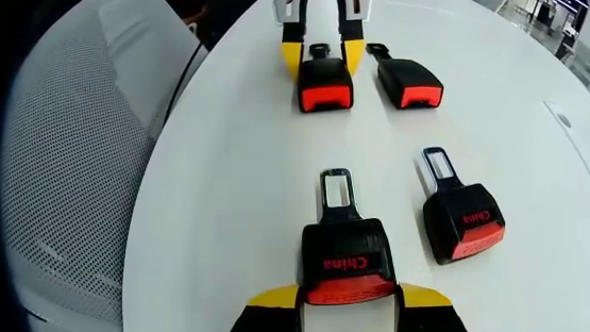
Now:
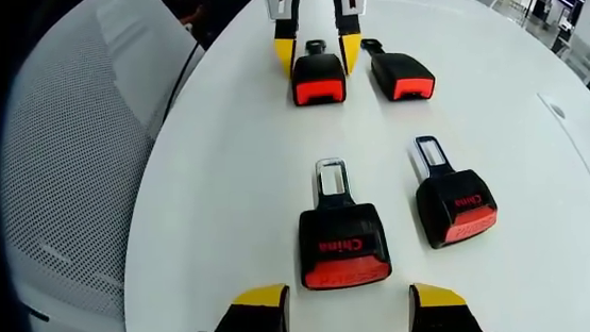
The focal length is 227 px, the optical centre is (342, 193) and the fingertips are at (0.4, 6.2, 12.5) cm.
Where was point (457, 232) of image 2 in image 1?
[465, 250]
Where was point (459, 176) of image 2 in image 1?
[468, 190]
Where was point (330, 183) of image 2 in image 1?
[334, 195]
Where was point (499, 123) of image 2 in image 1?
[506, 133]
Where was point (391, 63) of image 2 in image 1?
[399, 69]
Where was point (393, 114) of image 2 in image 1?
[400, 122]
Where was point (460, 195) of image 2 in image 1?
[469, 211]
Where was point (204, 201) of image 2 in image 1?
[205, 207]
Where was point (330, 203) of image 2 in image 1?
[334, 216]
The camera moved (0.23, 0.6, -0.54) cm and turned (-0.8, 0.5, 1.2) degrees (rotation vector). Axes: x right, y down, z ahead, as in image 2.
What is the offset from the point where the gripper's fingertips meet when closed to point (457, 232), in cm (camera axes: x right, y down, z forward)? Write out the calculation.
In image 1: (465, 250)
Lens distortion: too large to triangulate
Estimated depth ≈ 12.8 cm
Right of the camera ≈ 7.3 cm
Down from the camera ≈ 2.5 cm
Offset = (right, down, depth) − fingertips = (7.3, 2.5, 12.8) − (0.4, 6.2, 12.5) = (6.9, -3.7, 0.3) cm
If I closed now, would that point be between the fingertips? no
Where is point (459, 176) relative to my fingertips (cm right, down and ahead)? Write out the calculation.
In image 1: (468, 190)
Lens distortion: too large to triangulate
Estimated depth ≈ 14.5 cm
Right of the camera ≈ 8.3 cm
Down from the camera ≈ -1.2 cm
Offset = (right, down, depth) − fingertips = (8.3, -1.2, 14.5) − (0.4, 6.2, 12.5) = (7.9, -7.4, 2.0) cm
If I closed now, would that point be between the fingertips? no
